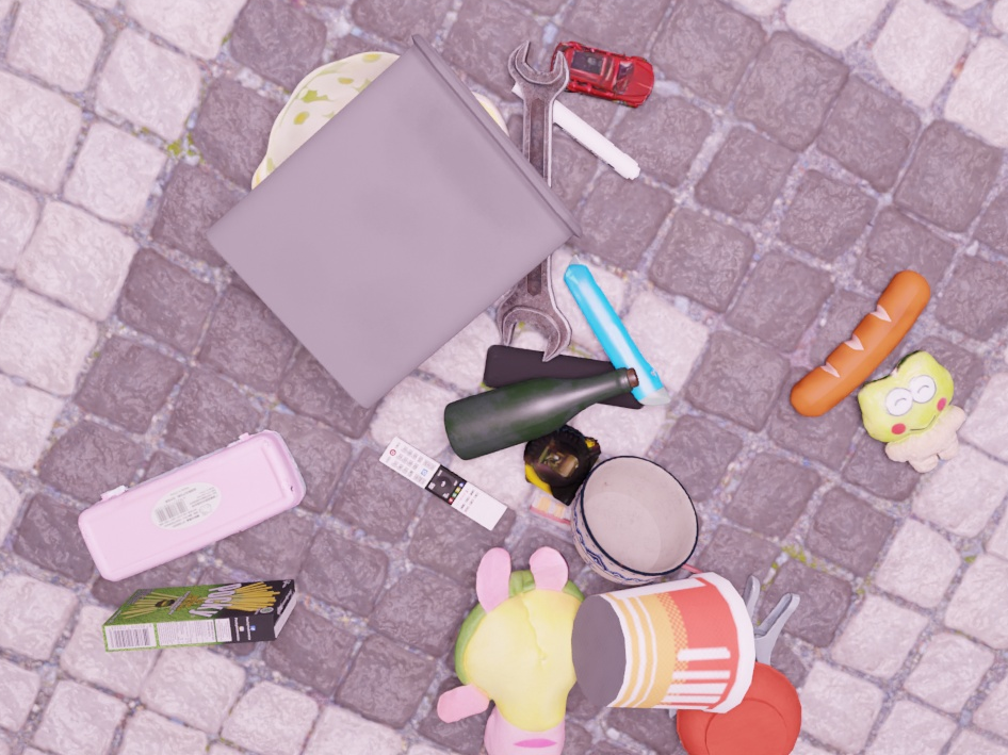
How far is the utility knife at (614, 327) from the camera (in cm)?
88.1
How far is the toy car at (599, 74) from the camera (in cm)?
84.2
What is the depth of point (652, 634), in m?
0.807
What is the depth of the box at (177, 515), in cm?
89.6
